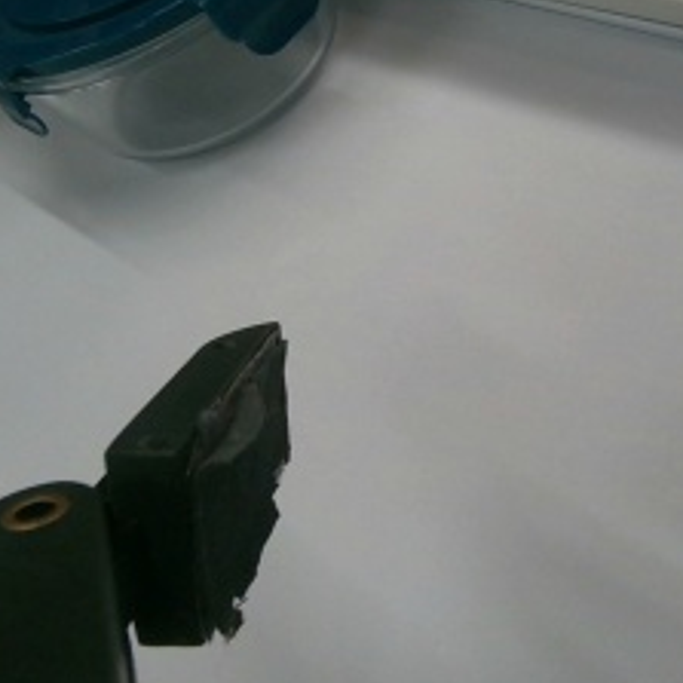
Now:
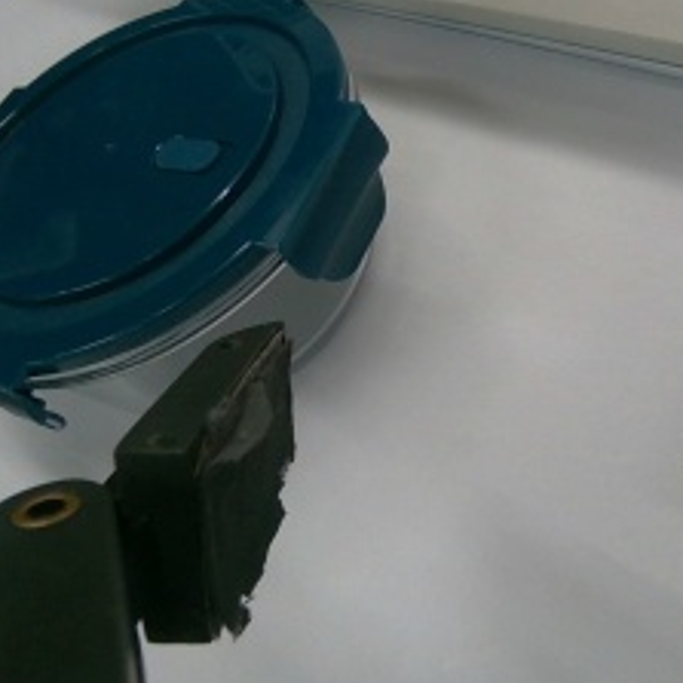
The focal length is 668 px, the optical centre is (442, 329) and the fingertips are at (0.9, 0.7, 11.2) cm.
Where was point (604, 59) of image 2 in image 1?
[612, 22]
